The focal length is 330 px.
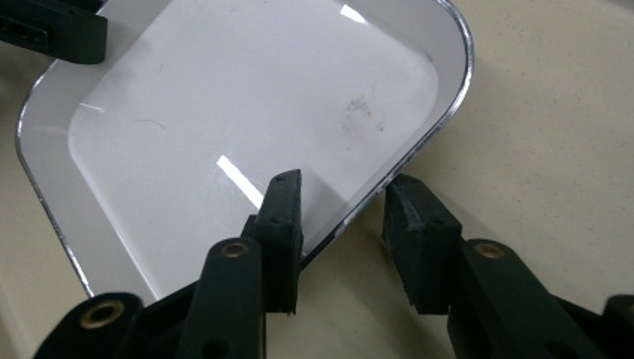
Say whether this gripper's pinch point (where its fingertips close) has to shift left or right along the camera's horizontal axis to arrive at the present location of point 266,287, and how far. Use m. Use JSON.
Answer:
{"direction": "left", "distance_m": 0.020}

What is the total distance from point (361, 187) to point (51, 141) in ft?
0.494

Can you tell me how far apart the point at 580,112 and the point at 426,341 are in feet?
0.303

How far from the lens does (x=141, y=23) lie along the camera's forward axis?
0.160 m

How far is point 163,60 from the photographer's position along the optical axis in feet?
0.501

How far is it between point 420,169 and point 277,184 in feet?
0.173

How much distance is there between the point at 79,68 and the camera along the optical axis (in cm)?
15.6

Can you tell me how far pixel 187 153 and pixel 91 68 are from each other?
0.073 meters

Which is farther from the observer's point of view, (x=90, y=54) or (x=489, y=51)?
(x=90, y=54)

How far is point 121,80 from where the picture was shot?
15.9cm

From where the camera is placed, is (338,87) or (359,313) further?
(338,87)

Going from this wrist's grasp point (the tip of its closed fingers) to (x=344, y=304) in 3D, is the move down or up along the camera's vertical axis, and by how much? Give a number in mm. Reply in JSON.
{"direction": "down", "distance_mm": 35}

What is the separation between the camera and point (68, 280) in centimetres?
13.5

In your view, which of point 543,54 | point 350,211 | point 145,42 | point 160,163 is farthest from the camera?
point 145,42

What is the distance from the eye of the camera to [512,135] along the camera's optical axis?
113 millimetres

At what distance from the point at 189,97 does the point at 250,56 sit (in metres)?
0.033

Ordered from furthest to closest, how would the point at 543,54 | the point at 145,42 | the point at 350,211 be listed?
the point at 145,42 > the point at 543,54 > the point at 350,211

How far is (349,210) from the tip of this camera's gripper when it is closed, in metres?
0.012

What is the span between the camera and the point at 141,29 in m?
0.162

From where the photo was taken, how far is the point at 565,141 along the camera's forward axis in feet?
0.355

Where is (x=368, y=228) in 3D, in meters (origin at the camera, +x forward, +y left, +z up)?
(0.113, -0.018, -0.017)

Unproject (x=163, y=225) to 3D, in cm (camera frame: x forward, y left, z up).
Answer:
(13.2, 6.2, -1.9)

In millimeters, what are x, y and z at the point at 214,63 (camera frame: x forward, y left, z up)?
(147, 46, 52)

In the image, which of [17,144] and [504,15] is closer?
[504,15]

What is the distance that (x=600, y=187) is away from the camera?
0.335ft

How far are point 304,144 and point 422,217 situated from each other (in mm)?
65

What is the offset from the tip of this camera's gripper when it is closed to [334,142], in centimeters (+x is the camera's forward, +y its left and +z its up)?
(1.2, 0.2, 2.0)
